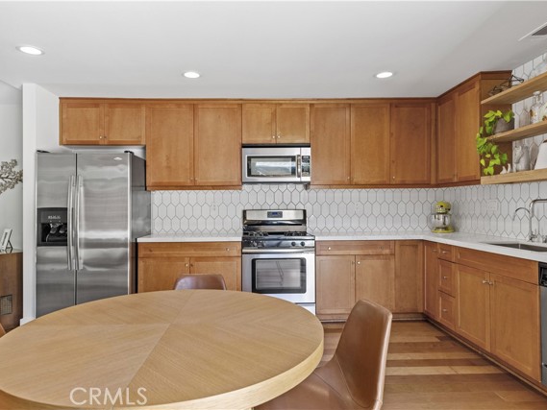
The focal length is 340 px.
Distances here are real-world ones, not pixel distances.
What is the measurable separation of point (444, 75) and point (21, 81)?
3971mm

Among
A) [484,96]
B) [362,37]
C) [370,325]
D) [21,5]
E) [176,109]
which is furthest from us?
[176,109]

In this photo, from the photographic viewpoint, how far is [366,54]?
106 inches

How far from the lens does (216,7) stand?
2004 millimetres

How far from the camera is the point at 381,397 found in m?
1.20

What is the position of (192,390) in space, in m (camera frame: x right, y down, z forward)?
(-0.20, 0.45, 0.82)

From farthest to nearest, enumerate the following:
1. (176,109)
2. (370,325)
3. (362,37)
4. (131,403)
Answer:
(176,109), (362,37), (370,325), (131,403)

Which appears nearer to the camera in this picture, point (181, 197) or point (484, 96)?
point (484, 96)

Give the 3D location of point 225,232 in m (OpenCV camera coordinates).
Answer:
(-0.57, 0.33, 3.96)

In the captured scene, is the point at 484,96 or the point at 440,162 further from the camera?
the point at 440,162

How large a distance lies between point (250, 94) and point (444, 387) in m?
3.10

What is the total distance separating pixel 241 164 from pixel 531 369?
294 centimetres

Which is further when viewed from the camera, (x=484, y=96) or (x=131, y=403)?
(x=484, y=96)

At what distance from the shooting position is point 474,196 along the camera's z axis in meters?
3.63

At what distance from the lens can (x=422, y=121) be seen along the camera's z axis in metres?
3.89

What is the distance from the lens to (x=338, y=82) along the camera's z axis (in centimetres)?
329

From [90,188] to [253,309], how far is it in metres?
2.42

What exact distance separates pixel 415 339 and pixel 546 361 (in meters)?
1.16

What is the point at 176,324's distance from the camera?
1.28 metres

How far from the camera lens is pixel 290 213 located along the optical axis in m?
4.06

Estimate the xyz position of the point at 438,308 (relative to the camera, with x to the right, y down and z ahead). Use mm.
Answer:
(1608, 1013, 3341)

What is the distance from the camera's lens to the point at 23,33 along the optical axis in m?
2.25

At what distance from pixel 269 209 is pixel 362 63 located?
1.92 m
